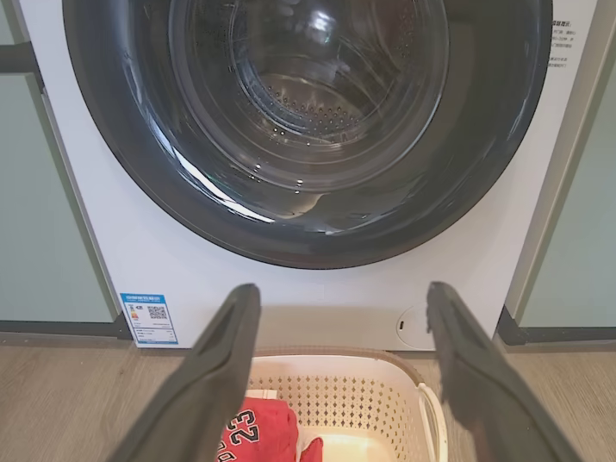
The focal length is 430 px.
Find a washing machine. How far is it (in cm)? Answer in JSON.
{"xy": [307, 95], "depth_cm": 49.4}
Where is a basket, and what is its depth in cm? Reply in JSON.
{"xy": [360, 398], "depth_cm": 58.2}
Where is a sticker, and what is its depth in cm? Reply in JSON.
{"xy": [146, 306], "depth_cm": 65.8}
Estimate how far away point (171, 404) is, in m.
0.07
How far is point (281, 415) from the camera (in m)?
0.49
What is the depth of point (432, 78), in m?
0.47
